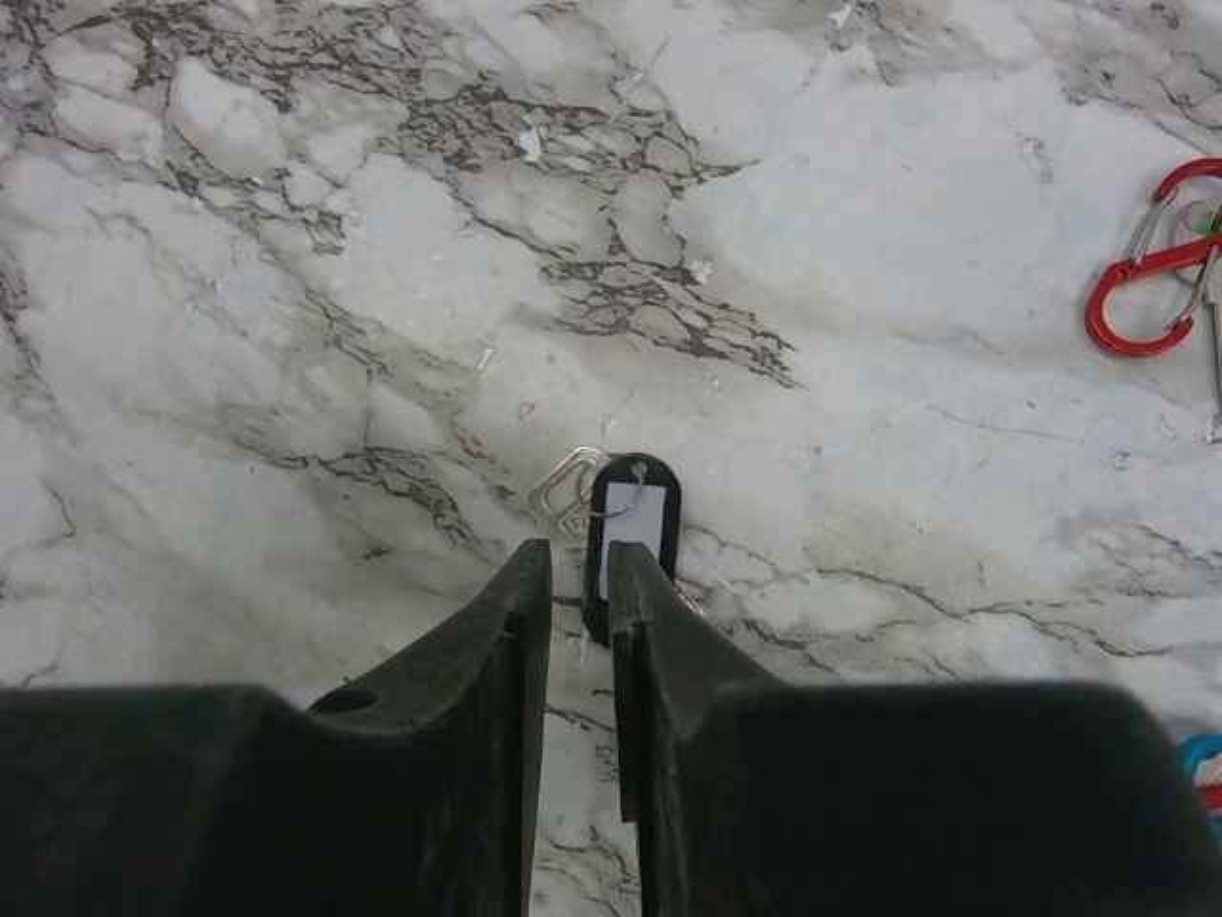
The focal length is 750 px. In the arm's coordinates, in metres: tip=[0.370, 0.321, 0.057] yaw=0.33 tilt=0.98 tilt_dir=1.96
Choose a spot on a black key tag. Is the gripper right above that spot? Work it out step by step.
Black key tag: pixel (638, 495)
Spot straight below the gripper: (595, 550)
Error right in the picture ≈ 0.011 m
Error up in the picture ≈ 0.013 m
Picture right, in the arm's axes = (cos(yaw), sin(yaw)) = (cos(0.33), sin(0.33)) = (0.946, 0.324)
Picture up, in the arm's axes = (-sin(yaw), cos(yaw)) = (-0.324, 0.946)
Move = error right × picture right + error up × picture up = 0.011 × (0.946, 0.324) + 0.013 × (-0.324, 0.946) = (0.006, 0.016) m
New position = tip + move = (0.370, 0.321) + (0.006, 0.016) = (0.376, 0.337) m
Length of the move = √(0.006² + 0.016²) = 0.017 m
Lined up (within 0.02 m)? 0.017 < 0.02, so yes
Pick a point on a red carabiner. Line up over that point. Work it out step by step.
Red carabiner: pixel (1138, 266)
Spot straight below the gripper: (595, 550)
Error right in the picture ≈ 0.131 m
Error up in the picture ≈ 0.066 m
Picture right, in the arm's axes = (cos(yaw), sin(yaw)) = (cos(0.33), sin(0.33)) = (0.946, 0.324)
Picture up, in the arm's axes = (-sin(yaw), cos(yaw)) = (-0.324, 0.946)
Move = error right × picture right + error up × picture up = 0.131 × (0.946, 0.324) + 0.066 × (-0.324, 0.946) = (0.103, 0.105) m
New position = tip + move = (0.370, 0.321) + (0.103, 0.105) = (0.473, 0.426) m
Length of the move = √(0.103² + 0.105²) = 0.147 m
Already lined up (within 0.02 m)? 0.147 ≥ 0.02, so no
